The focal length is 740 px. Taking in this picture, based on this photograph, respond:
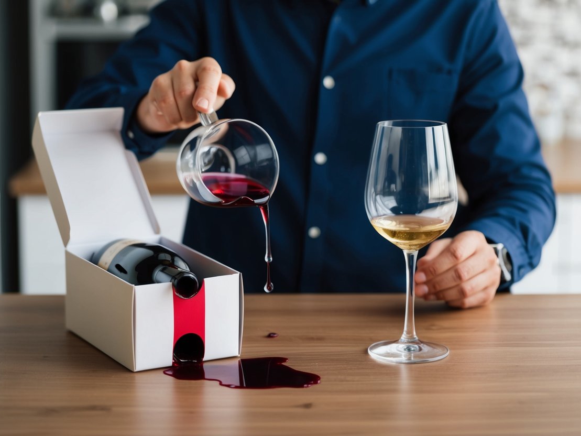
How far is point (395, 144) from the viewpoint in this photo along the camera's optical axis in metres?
0.86

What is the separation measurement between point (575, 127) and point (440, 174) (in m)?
2.40

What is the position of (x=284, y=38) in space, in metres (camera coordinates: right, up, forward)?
(-0.01, 0.36, 1.47)

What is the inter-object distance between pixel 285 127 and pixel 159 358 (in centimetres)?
71

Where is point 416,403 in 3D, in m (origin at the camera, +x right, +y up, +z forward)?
(0.13, -0.19, 0.77)

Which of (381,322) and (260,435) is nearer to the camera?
(260,435)

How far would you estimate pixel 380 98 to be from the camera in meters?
1.46

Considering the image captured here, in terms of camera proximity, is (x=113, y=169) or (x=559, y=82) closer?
(x=113, y=169)

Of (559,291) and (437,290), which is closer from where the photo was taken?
(437,290)

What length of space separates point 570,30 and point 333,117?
6.22 feet

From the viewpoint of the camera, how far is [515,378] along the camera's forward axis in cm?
84

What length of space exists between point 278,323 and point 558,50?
2.36 metres

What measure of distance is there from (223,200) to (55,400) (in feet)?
1.17

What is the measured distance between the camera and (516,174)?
4.56 ft

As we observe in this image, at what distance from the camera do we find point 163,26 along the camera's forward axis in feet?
5.00

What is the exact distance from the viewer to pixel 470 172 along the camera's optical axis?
1.47 metres

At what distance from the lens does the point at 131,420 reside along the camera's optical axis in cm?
72

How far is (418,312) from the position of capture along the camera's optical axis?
43.9 inches

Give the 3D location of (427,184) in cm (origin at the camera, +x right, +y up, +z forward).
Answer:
(16, 4, 86)

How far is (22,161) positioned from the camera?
9.05 ft

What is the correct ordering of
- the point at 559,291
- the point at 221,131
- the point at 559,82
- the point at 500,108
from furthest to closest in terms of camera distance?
the point at 559,82, the point at 559,291, the point at 500,108, the point at 221,131

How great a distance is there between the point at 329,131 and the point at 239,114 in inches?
7.8

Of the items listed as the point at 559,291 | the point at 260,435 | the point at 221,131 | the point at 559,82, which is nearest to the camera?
the point at 260,435
